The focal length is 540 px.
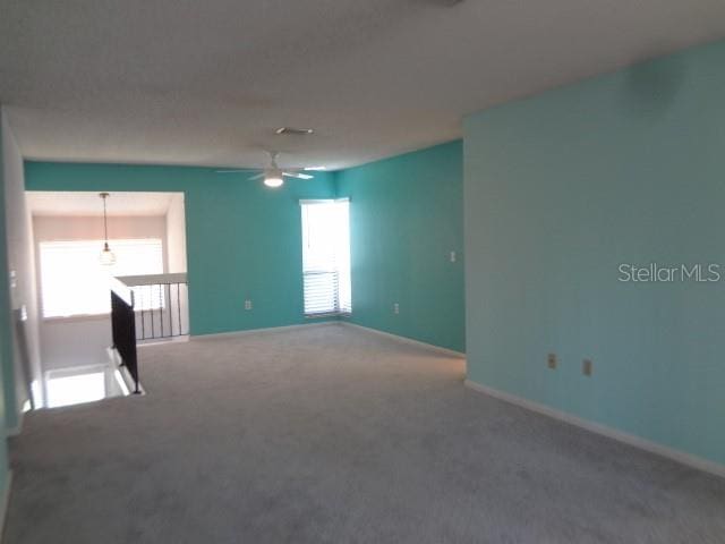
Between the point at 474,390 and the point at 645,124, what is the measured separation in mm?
2526

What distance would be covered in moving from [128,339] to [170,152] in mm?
2116

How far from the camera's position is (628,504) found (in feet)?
9.02

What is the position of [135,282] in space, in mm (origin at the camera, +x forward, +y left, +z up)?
(7473, 3119, -148)

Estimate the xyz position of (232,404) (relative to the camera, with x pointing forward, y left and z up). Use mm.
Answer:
(4582, 1092, -1111)

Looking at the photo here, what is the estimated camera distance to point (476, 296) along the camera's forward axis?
4.74 m

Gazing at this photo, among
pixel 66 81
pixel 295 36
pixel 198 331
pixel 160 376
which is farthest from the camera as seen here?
pixel 198 331

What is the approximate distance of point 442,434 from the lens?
377cm

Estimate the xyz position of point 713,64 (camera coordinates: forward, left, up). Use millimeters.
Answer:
(2984, -1923, 1140)

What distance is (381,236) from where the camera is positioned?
7.24 meters

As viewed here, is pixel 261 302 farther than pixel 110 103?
Yes

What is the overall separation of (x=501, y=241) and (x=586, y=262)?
827mm

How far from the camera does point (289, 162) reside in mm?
7105

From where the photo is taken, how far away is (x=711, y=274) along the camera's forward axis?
3.04 metres

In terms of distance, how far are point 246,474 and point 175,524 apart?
1.94 feet

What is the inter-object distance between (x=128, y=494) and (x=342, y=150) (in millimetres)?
4264

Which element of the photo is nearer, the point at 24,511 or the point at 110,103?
the point at 24,511

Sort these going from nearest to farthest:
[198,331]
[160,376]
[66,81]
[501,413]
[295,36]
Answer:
[295,36] < [66,81] < [501,413] < [160,376] < [198,331]

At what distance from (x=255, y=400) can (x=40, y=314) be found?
5.33m

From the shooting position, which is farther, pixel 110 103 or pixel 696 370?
pixel 110 103

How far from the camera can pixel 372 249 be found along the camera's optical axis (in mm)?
7488

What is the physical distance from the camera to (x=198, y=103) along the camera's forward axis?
3936 mm

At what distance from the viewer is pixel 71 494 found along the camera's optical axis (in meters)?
3.02
